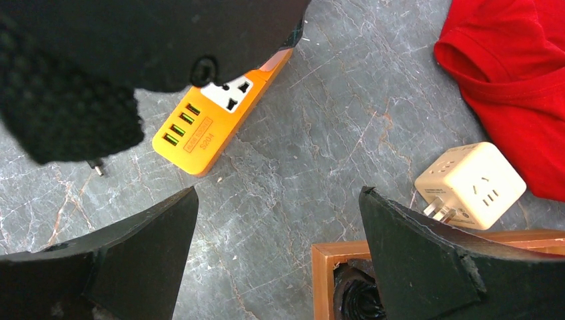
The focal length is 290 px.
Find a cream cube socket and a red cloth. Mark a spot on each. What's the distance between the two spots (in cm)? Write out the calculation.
Cream cube socket: pixel (470, 186), depth ≈ 23.8 cm
Red cloth: pixel (499, 49), depth ≈ 27.7 cm
Offset across the image ≈ 14.0 cm
Depth offset = 27.7 − 23.8 = 3.9 cm
Distance = √(offset across the image² + depth offset²) = √(14.0² + 3.9²) = 14.5 cm
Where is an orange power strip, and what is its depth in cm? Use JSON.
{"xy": [193, 137], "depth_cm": 23.6}
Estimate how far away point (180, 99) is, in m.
0.270
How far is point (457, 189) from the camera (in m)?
0.237
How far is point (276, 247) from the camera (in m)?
0.268
